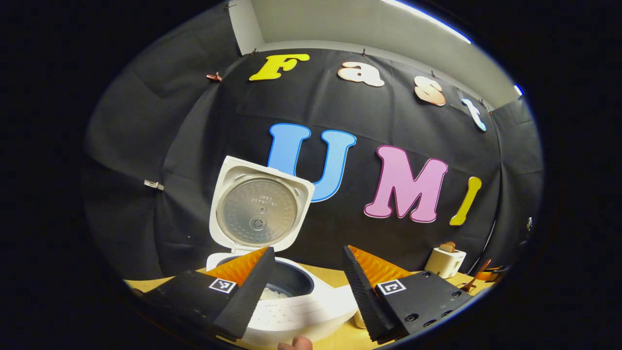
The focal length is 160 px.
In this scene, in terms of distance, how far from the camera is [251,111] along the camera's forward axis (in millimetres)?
612

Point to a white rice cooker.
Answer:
[301, 306]

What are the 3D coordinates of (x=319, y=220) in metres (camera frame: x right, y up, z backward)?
(0.032, -0.182, -0.563)

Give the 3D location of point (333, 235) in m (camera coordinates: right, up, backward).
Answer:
(0.087, -0.250, -0.562)

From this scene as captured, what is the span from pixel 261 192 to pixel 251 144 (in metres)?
0.33

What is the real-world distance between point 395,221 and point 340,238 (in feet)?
0.76

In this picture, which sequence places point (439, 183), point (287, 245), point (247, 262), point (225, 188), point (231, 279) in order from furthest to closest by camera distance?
point (439, 183) > point (287, 245) > point (225, 188) > point (247, 262) > point (231, 279)

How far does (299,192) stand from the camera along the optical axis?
16.63 inches

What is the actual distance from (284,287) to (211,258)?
0.726 feet

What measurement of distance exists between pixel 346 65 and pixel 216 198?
2.986 feet

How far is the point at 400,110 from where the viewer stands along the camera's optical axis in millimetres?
548

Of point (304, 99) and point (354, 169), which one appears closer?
point (354, 169)

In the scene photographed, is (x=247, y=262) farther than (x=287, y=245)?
No

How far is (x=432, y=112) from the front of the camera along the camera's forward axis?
20.75 inches

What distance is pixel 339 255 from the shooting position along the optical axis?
1.864ft

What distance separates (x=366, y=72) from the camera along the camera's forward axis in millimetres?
597

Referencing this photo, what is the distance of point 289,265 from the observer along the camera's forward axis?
1.136 feet

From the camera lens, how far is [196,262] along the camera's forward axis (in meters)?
0.52
